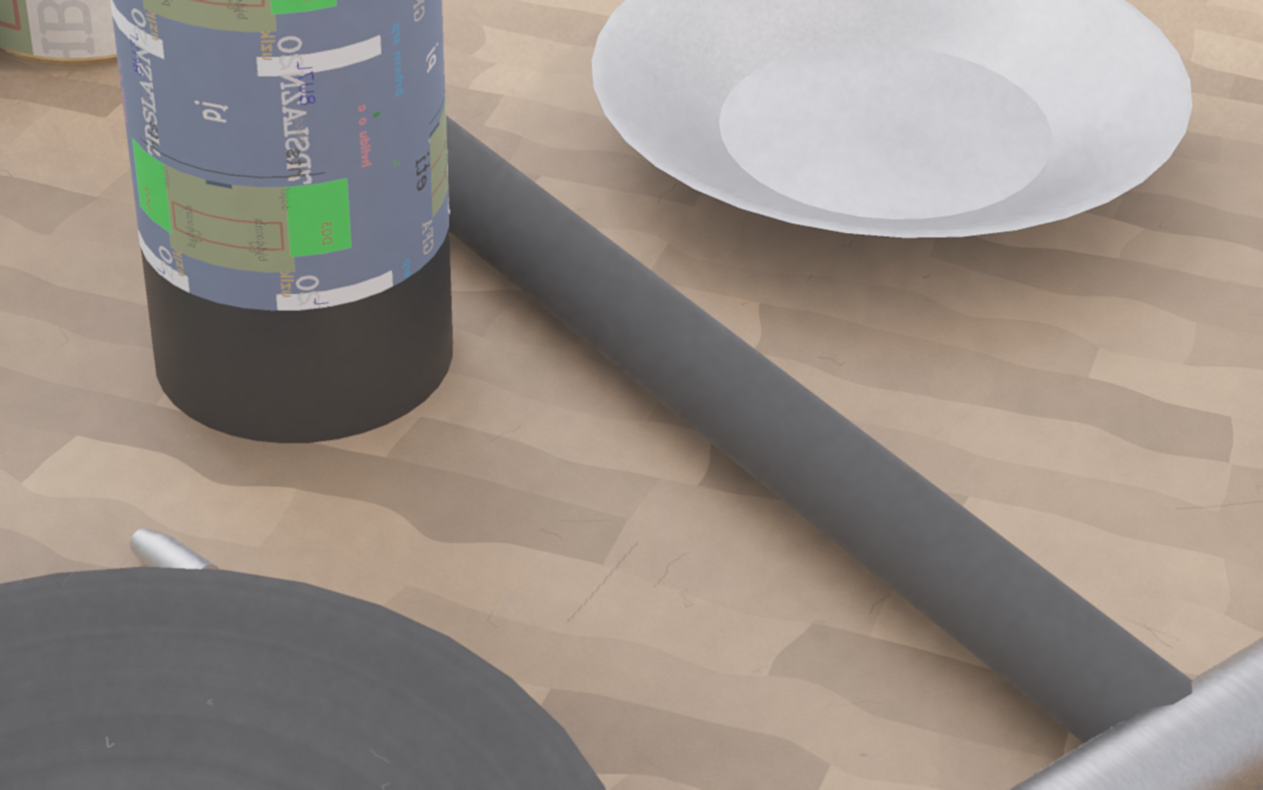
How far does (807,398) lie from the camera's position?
24.03 inches

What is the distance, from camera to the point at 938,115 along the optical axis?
0.753 meters

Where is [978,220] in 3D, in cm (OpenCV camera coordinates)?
(9.3, -4.7, 69.8)

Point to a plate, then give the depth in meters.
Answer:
(896, 107), 0.756 meters

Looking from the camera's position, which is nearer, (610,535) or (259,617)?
(259,617)

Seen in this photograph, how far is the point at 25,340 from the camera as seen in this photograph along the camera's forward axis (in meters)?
0.666

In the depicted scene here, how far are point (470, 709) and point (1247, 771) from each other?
0.521 feet

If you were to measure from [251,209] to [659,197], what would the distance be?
0.531ft

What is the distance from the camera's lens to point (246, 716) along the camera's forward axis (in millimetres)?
546

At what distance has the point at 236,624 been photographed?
0.557 meters

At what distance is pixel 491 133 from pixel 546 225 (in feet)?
0.295

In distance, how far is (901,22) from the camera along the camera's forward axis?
2.587 feet

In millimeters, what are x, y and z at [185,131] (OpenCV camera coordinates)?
(-100, -59, 585)

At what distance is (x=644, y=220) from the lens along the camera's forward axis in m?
0.714

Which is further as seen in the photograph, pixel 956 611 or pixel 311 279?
pixel 311 279

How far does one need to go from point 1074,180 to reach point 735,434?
0.156 m

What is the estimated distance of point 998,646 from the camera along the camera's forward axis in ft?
1.828

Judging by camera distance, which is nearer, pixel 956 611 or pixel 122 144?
pixel 956 611
